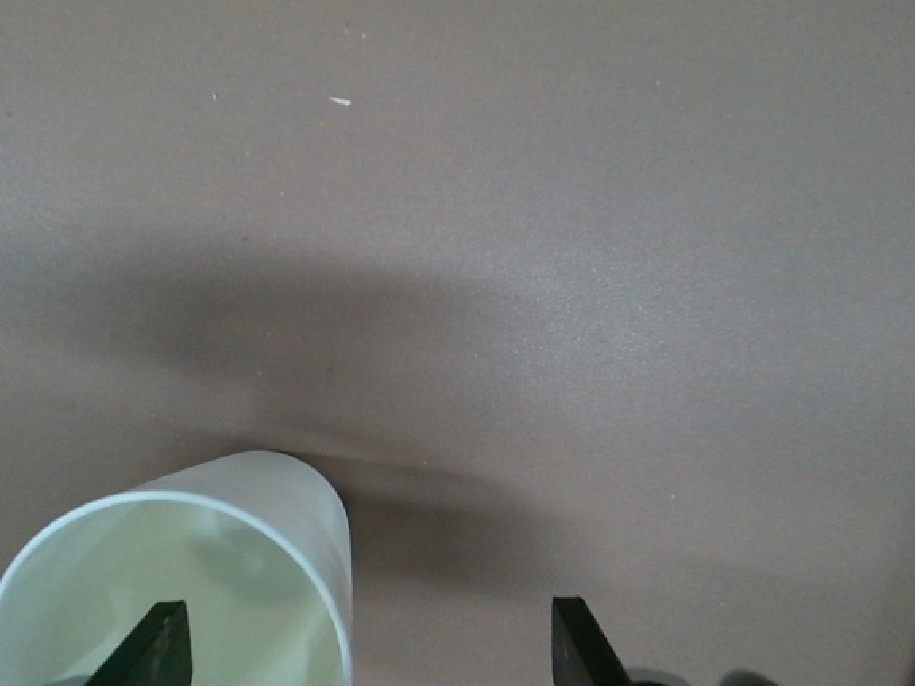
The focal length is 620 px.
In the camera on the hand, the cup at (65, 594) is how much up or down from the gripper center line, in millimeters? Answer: up 12
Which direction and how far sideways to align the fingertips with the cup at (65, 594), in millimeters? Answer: left 70
